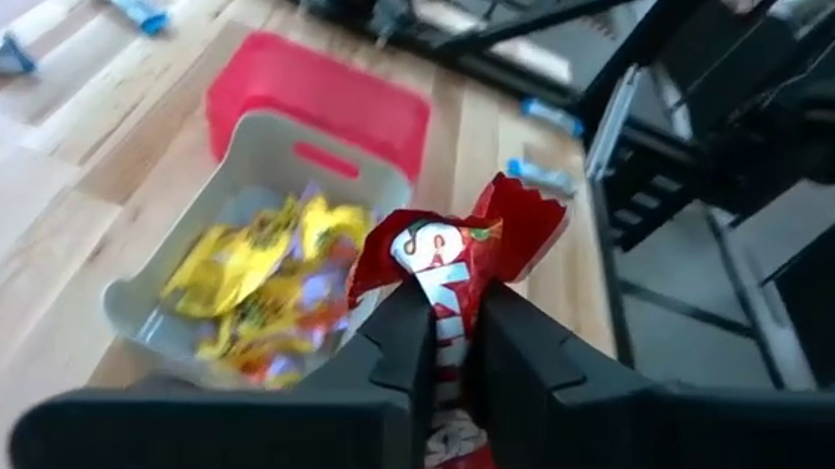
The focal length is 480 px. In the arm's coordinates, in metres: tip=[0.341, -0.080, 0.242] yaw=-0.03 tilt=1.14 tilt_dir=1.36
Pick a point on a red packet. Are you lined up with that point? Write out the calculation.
Red packet: at (459, 253)
Going straight down, the gripper lands at: (455, 297)
Error right in the picture: about -0.007 m
Error up in the picture: about -0.002 m
Picture right, in the arm's axes = (cos(yaw), sin(yaw)) = (cos(-0.03), sin(-0.03)) = (1.000, -0.030)
Picture up, in the arm's axes = (-sin(yaw), cos(yaw)) = (0.030, 1.000)
Move = error right * picture right + error up * picture up = -0.007 * (1.000, -0.030) + (-0.002) * (0.030, 1.000) = (-0.007, -0.002) m
Target = tip + move = (0.341, -0.080) + (-0.007, -0.002) = (0.334, -0.082) m
Distance to move = sqrt((-0.007)^2 + (-0.002)^2) = 0.007 m
Lined up (within 0.02 m)? 0.007 < 0.02, so yes
